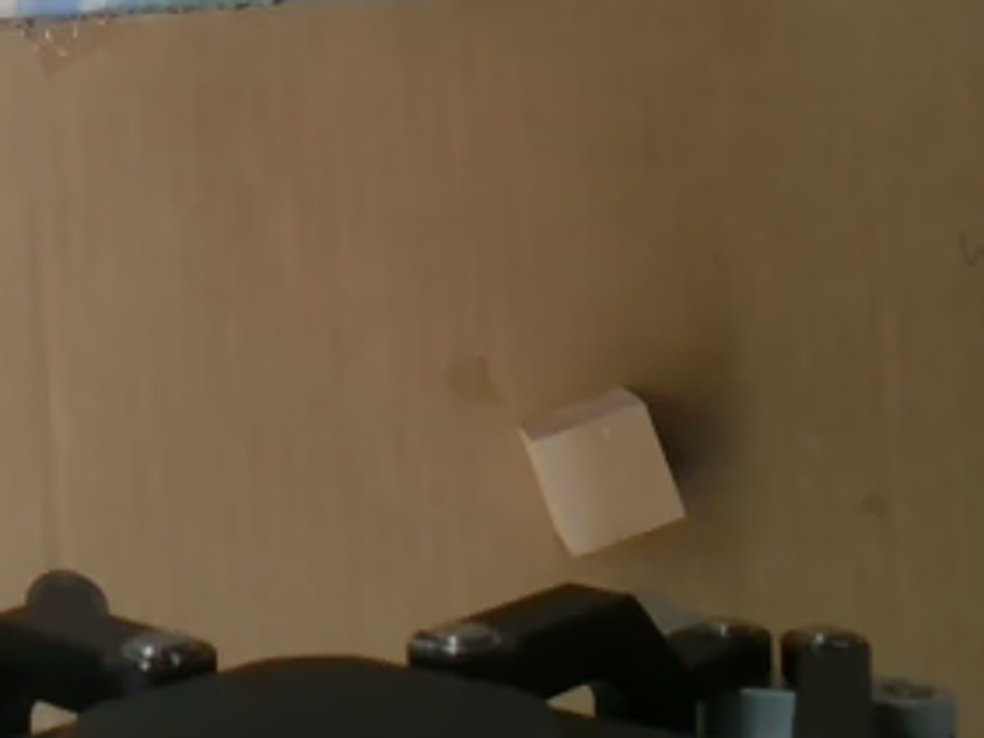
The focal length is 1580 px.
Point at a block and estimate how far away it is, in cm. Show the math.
Position in the image: (590, 442)
Edges: (577, 402), (626, 537)
Size in pixels = √((626 - 577)² + (537 - 402)²) = 144 px
Real size ≈ 3.5 cm
Depth = focal length · real size / size in pixels = 1580 · 3.5 / 144 = 38.4 cm
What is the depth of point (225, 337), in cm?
41.8
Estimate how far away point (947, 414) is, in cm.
42.0
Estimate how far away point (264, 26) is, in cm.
42.1
